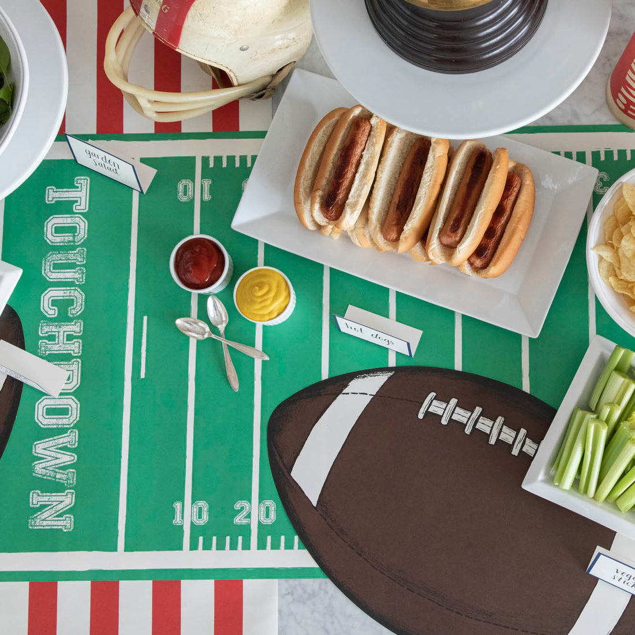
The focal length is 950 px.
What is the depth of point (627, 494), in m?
0.950
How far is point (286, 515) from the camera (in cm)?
105.1
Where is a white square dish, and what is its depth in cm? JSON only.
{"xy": [399, 270], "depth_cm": 103.5}
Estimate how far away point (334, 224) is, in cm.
102.2
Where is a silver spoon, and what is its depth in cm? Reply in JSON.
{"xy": [221, 324], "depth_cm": 106.2}
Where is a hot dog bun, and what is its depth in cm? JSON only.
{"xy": [347, 168], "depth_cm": 100.3}
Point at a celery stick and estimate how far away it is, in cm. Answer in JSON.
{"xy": [596, 457], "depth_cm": 95.1}
